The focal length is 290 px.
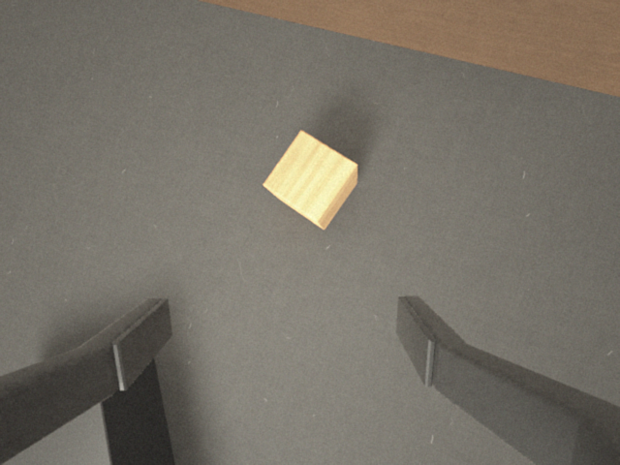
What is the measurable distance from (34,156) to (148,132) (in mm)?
136

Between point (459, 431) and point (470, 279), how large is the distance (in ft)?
0.380

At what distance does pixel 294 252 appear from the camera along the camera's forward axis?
0.255m

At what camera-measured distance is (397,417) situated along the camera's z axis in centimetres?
22.8

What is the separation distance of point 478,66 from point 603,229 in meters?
0.163

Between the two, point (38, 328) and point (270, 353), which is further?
point (38, 328)

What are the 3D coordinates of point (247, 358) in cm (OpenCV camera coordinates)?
(-5.4, 11.0, 25.1)

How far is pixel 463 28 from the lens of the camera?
3.597ft

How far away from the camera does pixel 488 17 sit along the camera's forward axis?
1.086m

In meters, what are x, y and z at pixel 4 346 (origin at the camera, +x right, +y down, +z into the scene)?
(-0.308, 0.115, 0.291)

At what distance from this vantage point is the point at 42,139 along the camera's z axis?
31.1cm

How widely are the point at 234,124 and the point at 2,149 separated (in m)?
0.270

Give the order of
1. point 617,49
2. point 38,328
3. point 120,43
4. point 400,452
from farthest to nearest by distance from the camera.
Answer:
point 617,49
point 120,43
point 38,328
point 400,452

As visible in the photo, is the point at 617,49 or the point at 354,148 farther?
the point at 617,49

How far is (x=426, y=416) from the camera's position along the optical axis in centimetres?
22.5

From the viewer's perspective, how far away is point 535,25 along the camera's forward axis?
105.7 centimetres

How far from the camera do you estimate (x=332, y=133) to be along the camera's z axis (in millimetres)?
261
